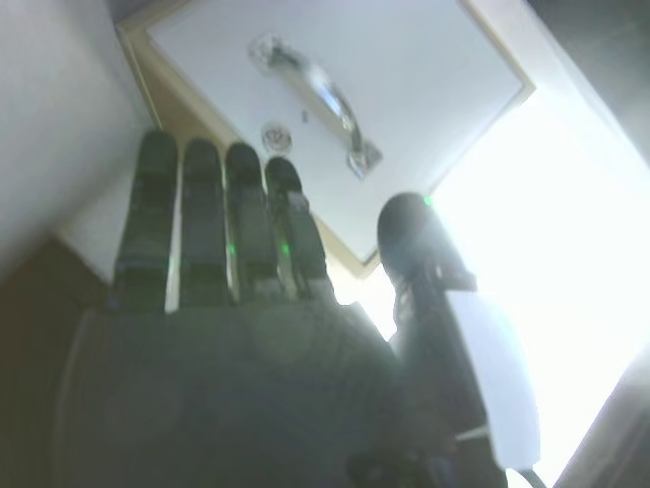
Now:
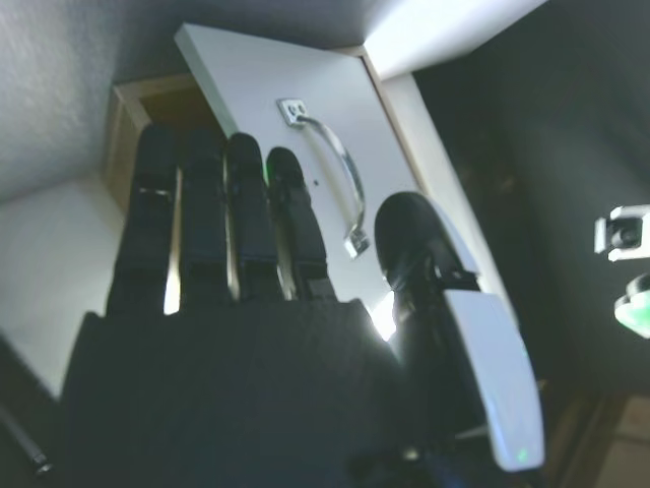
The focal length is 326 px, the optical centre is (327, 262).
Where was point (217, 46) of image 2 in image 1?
out of view
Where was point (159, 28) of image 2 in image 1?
out of view
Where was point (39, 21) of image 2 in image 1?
out of view
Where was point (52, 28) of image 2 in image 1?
out of view
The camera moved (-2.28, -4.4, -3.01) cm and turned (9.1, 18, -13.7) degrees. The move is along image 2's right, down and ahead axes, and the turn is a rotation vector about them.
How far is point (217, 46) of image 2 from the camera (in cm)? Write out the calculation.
Match in image 1: out of view, so can't triangulate
Estimated depth ≈ 22.0 cm
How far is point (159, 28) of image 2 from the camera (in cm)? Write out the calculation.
Match in image 1: out of view, so can't triangulate
Estimated depth ≈ 20.9 cm
